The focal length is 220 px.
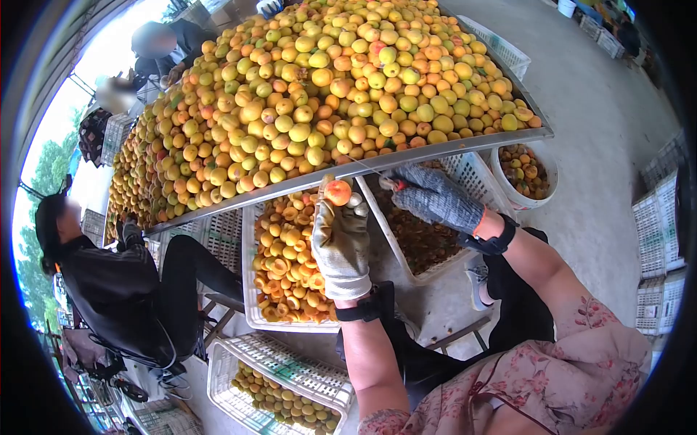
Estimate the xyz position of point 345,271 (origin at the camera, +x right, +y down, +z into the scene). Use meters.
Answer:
(-0.010, 0.088, 0.294)

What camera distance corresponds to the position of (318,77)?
460 mm

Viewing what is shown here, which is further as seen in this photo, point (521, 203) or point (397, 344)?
point (521, 203)

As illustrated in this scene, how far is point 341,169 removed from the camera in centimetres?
43.6

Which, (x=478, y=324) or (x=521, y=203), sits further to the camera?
(x=478, y=324)

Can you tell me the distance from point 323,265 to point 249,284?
46.2cm

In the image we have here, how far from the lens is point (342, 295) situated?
29.2 centimetres

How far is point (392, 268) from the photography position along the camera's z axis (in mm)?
796

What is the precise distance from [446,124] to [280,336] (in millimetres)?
930

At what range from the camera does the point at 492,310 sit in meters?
0.64

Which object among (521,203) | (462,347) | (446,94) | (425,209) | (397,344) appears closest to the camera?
(425,209)

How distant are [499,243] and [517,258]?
4.4cm

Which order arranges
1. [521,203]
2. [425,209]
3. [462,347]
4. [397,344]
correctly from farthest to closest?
[462,347] > [521,203] > [397,344] > [425,209]

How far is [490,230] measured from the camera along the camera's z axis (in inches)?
9.93

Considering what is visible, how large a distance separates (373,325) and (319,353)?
61.6cm

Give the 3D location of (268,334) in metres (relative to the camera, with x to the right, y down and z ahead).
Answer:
(-0.346, 0.522, 0.759)

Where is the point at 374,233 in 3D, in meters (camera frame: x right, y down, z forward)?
(0.079, 0.101, 0.845)

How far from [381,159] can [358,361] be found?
35.5cm

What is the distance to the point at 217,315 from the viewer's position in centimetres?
83.1

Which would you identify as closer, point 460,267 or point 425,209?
point 425,209

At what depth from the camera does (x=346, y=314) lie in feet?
0.98

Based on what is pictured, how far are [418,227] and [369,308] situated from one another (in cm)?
51.1

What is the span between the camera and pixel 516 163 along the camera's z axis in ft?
1.88
